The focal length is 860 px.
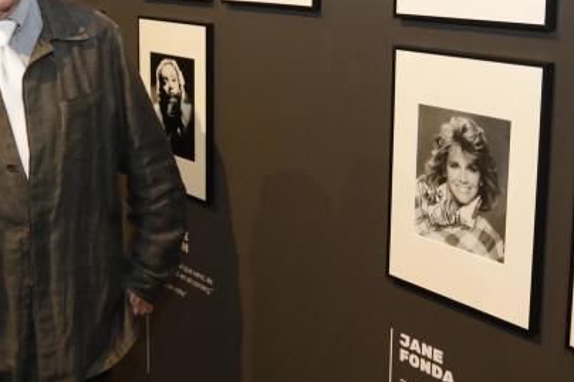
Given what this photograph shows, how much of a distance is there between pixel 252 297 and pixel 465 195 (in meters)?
0.86

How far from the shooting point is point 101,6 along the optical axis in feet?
9.25

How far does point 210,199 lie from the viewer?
2511mm

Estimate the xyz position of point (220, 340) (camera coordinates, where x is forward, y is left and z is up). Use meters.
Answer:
(2.59, 0.20, -0.43)

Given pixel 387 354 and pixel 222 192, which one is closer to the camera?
pixel 387 354

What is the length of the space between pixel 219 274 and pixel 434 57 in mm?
1072

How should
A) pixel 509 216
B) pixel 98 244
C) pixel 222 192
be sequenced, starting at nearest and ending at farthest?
pixel 509 216 → pixel 98 244 → pixel 222 192

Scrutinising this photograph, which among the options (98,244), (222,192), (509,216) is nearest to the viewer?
(509,216)

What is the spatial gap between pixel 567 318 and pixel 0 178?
1.20 m

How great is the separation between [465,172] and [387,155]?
0.72 feet

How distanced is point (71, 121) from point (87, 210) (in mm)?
219

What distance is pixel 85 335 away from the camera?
2.05m

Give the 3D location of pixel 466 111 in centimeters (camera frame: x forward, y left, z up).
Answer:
(173, -35, 16)

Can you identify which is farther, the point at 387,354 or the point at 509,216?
the point at 387,354

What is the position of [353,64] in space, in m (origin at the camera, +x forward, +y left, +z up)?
(1.97, -0.15, 0.29)

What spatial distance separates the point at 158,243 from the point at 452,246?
0.73 metres

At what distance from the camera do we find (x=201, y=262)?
2.63m

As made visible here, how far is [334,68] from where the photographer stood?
2019 mm

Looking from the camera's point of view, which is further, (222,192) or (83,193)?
(222,192)

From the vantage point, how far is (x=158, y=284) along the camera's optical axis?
2188 millimetres

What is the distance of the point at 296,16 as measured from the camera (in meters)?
2.09

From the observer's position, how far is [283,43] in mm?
2149

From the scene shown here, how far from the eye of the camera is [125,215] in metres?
2.94
